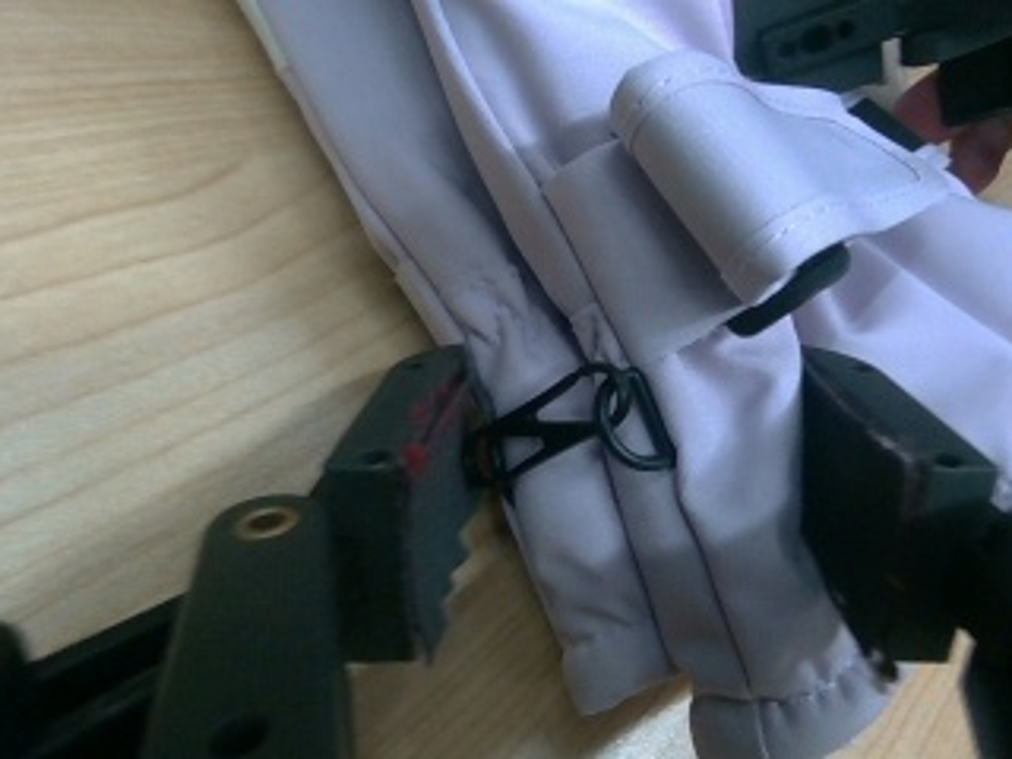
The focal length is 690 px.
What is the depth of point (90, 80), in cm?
11.1
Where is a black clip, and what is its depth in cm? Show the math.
Location: (621, 393)
Edges: (479, 429), (658, 414)
Span in the image = √((658 - 479)² + (429 - 414)²) = 180 px
Physical span ≈ 2.4 cm
Distance = focal length × physical span / span in the image = 690 × 2.4 / 180 = 9.2 cm
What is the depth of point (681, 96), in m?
0.08
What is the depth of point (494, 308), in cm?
9.7
